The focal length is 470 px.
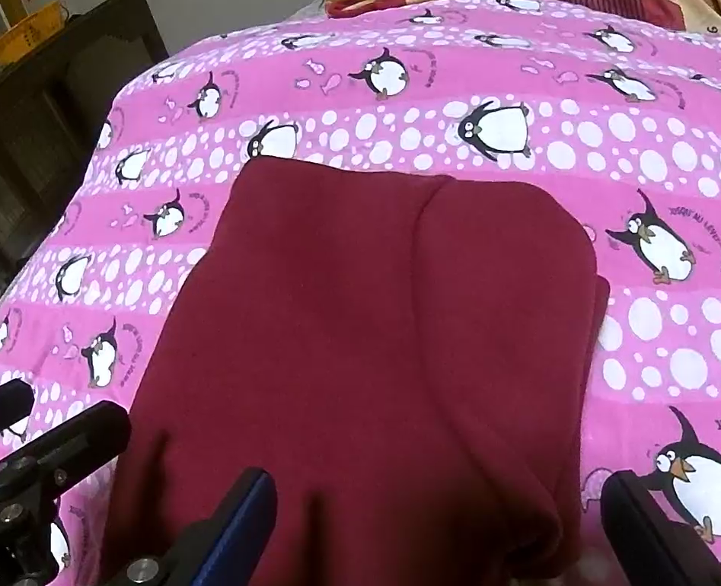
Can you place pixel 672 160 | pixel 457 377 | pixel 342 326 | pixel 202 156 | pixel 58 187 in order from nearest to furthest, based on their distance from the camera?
pixel 457 377 → pixel 342 326 → pixel 672 160 → pixel 202 156 → pixel 58 187

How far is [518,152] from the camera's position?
0.287m

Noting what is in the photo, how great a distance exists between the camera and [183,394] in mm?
182

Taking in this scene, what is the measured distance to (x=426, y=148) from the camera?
323 mm

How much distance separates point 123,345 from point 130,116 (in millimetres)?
330

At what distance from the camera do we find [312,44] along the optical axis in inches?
16.10

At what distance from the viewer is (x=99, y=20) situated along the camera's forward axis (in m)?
1.327

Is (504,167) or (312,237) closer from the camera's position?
(312,237)

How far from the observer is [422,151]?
1.064 feet

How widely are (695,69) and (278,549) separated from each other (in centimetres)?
48.7

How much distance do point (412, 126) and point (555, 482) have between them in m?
0.283

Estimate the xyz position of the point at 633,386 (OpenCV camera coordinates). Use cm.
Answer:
(12.4, 4.1, 18.4)

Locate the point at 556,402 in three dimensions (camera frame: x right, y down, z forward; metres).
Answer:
(0.062, 0.034, 0.136)

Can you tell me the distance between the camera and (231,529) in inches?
3.33

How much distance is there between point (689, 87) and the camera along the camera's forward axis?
0.896 ft

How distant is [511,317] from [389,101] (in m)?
0.259

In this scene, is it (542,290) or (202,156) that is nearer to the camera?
(542,290)

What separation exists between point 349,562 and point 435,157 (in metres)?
0.267

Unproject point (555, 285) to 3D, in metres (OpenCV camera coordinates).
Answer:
(0.073, -0.004, 0.165)

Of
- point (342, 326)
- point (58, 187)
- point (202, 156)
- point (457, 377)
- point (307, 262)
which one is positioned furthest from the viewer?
point (58, 187)

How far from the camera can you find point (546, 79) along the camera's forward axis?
29.9 centimetres
